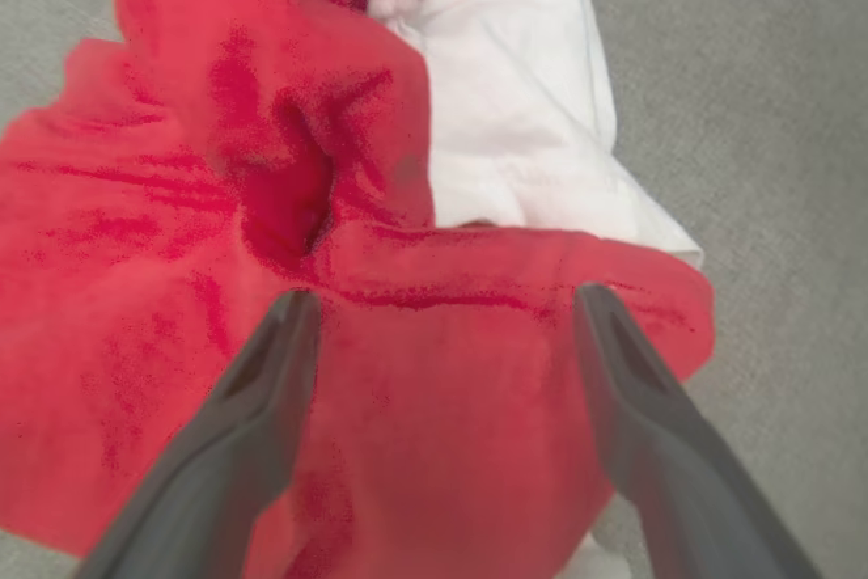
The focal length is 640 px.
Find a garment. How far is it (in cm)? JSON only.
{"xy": [165, 241], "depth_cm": 13.7}
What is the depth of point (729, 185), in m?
0.217
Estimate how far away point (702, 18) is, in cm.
24.7
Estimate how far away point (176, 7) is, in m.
0.099
